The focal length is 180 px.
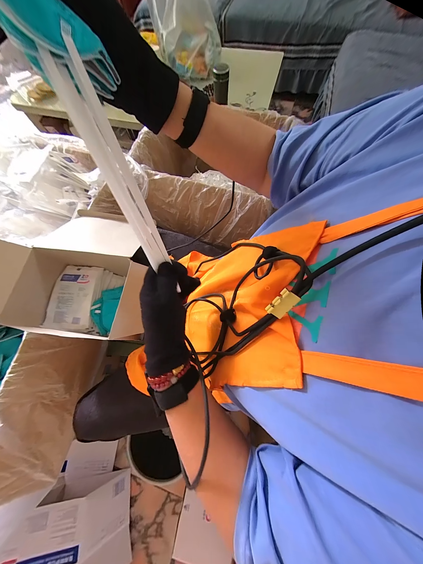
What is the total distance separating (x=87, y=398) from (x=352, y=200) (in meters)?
0.683

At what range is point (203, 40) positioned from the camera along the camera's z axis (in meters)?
0.930

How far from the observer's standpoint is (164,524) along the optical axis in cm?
73.6

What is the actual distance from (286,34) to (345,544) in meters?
2.499

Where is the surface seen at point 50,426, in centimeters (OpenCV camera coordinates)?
(-42.7, 38.3, 48.3)

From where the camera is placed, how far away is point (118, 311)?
1.326 ft

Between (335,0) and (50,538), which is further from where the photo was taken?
(335,0)

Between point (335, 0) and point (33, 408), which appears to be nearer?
point (33, 408)

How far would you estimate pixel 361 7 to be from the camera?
1292 millimetres

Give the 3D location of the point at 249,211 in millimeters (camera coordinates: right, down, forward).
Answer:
(125, -229, 596)

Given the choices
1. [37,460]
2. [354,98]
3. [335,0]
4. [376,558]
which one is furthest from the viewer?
[335,0]

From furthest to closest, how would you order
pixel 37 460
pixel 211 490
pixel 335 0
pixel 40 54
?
pixel 335 0
pixel 37 460
pixel 211 490
pixel 40 54

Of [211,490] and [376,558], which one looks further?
[211,490]

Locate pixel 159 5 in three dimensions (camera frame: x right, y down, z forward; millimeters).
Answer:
(-220, -1171, 772)

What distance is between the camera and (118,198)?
21.2 centimetres

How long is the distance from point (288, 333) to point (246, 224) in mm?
506

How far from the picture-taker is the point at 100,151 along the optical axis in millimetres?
189

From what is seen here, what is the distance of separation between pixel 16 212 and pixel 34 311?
0.975 ft

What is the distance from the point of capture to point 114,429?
44.1 centimetres

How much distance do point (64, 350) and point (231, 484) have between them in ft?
1.806

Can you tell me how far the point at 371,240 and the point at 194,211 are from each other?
1.959 ft

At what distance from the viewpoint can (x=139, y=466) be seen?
611mm

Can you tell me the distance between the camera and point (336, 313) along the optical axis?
0.158 meters
